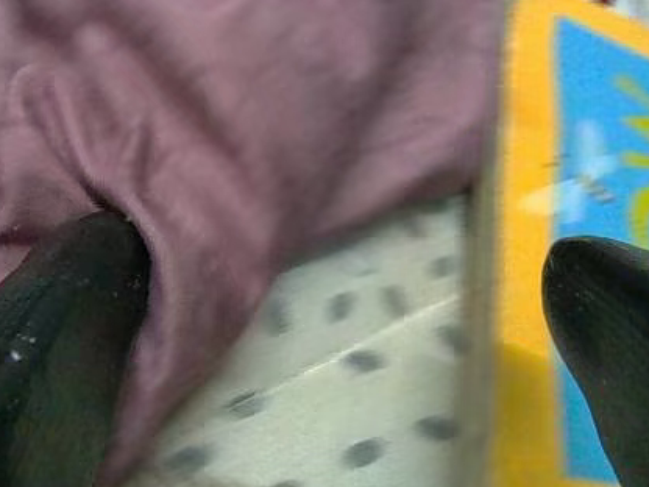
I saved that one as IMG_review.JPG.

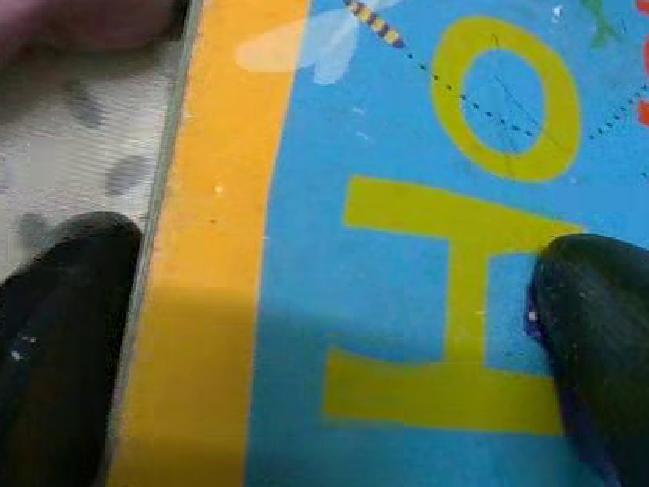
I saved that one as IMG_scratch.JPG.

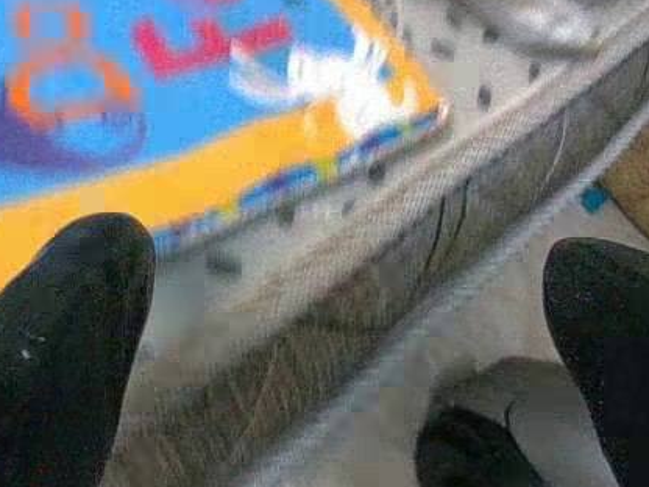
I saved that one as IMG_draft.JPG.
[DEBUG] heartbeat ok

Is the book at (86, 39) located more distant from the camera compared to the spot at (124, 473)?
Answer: yes
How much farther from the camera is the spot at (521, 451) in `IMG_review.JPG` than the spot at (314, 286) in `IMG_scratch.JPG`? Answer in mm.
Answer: 38 mm
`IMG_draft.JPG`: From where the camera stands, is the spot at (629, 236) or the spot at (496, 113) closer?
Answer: the spot at (496, 113)
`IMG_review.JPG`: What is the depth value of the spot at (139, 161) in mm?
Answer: around 96 mm
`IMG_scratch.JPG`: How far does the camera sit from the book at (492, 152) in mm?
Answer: around 108 mm
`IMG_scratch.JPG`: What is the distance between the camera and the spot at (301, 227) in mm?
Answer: around 92 mm
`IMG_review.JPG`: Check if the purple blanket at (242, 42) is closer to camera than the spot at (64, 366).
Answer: no
